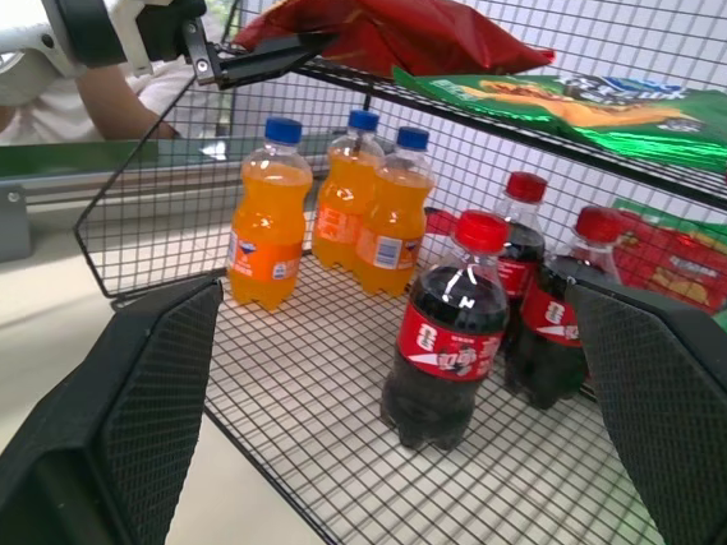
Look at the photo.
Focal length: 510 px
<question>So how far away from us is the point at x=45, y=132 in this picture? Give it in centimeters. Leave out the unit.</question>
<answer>83.2</answer>
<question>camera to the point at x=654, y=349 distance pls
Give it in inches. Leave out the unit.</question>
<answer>2.9</answer>
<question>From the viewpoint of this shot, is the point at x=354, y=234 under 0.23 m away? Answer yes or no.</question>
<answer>No.</answer>
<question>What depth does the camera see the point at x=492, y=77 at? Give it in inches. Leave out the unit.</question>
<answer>11.5</answer>
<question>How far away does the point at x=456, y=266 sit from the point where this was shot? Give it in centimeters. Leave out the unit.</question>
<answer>29.7</answer>
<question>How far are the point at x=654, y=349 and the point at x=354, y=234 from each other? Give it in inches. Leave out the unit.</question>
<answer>17.1</answer>
